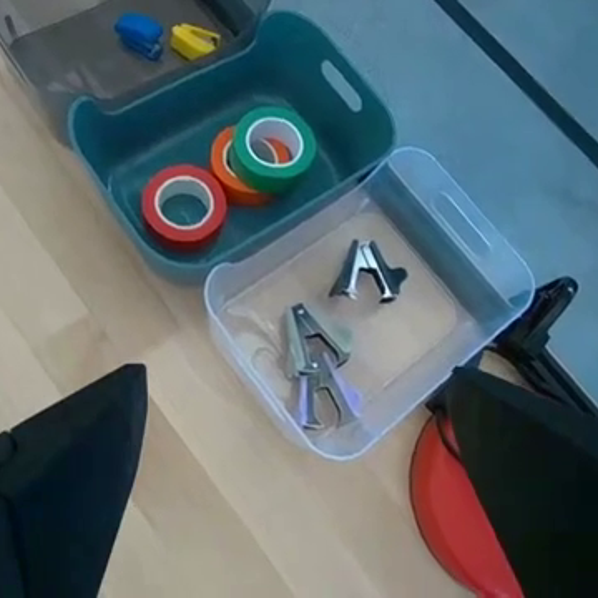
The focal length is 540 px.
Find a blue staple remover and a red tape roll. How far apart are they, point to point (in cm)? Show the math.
Blue staple remover: pixel (140, 32), depth ~ 44.3 cm
Red tape roll: pixel (183, 180), depth ~ 40.3 cm
Offset across the image ~ 13.7 cm
Depth offset = 44.3 - 40.3 = 4.0 cm
Total distance = sqrt(offset across the image**2 + depth offset**2) = sqrt(13.7**2 + 4.0**2) = 14.3 cm
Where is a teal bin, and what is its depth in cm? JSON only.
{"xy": [291, 72], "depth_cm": 43.4}
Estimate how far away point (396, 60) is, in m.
1.532
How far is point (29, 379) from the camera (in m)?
0.366
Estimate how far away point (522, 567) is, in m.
0.084
